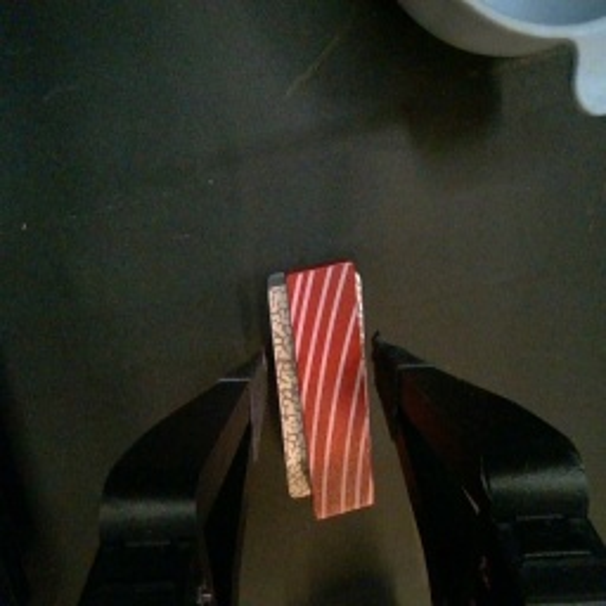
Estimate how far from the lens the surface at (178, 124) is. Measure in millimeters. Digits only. 138
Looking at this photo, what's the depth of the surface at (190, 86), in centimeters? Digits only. 13.6
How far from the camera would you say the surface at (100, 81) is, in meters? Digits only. 0.134
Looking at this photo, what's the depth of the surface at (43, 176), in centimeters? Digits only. 13.8
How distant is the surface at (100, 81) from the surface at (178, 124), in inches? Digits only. 1.2
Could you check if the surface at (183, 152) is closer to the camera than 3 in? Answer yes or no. no
